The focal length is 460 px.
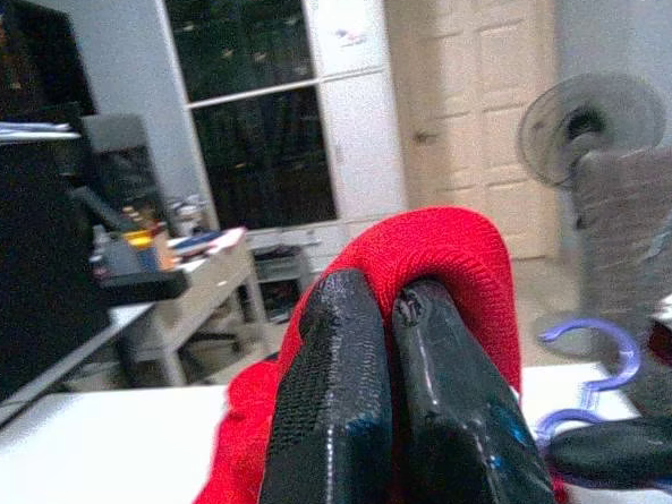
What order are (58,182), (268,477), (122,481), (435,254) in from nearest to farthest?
(268,477), (435,254), (122,481), (58,182)

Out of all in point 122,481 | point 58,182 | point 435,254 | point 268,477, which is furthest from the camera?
point 58,182

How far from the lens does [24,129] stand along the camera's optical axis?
2.620ft

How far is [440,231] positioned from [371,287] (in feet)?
0.07

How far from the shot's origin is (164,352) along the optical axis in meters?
1.02

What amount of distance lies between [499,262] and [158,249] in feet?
3.71

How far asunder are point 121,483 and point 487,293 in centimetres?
49.5

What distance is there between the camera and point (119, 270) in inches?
41.33

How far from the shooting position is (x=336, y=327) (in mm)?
68

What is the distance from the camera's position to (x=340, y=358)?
63mm

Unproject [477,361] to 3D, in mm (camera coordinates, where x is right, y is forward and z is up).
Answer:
(20, 63, -15)

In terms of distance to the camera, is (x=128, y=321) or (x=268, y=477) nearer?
(x=268, y=477)

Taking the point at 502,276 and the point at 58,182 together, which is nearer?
the point at 502,276

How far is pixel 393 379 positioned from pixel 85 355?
2.865 ft

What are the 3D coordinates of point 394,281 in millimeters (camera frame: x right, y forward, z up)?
(11, 82, -5)

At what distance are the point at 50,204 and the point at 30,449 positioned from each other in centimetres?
44.7

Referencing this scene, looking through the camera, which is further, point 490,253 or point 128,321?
point 128,321

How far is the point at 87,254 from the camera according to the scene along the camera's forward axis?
86.7 centimetres

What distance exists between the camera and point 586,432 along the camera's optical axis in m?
0.24

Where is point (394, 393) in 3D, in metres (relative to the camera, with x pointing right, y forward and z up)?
(0.009, 0.069, -0.022)

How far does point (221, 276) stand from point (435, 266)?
4.152 ft

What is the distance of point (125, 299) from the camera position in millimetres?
981

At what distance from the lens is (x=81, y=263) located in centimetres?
85.4
